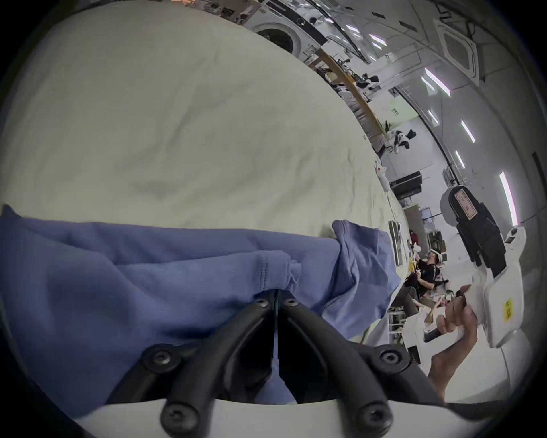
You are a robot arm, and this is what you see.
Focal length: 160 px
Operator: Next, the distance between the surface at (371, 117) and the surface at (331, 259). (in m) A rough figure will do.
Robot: ~2.20 m
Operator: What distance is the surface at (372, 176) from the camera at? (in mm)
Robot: ~497 mm
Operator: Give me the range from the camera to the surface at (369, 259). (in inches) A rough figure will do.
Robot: ~7 in
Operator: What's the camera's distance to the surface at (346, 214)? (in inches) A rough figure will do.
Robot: ~10 in
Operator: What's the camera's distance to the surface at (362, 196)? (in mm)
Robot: ~341 mm
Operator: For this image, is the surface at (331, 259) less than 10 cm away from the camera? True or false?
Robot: false
